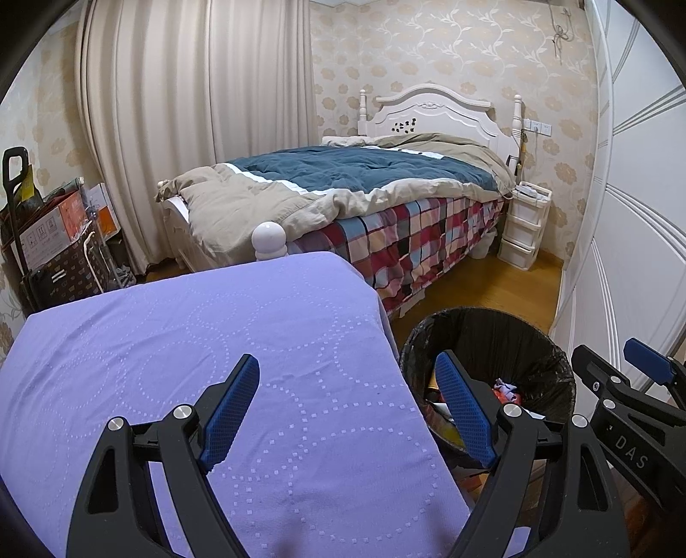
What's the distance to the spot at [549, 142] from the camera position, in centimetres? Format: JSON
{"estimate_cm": 125.2}
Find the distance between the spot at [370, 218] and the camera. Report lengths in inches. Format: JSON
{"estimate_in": 25.2}
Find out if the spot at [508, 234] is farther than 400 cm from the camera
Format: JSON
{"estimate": false}
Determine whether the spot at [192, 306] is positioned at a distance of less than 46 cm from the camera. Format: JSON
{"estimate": true}
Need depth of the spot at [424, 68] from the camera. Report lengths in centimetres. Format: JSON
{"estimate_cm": 159.8}
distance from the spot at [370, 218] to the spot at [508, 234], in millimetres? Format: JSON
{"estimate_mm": 1411}
